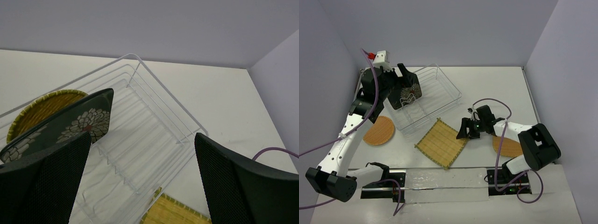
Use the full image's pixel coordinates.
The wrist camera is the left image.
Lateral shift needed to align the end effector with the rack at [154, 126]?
Right: 20mm
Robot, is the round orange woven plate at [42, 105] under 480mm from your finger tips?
Yes
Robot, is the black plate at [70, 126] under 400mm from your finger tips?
Yes
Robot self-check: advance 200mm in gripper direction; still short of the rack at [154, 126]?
Yes
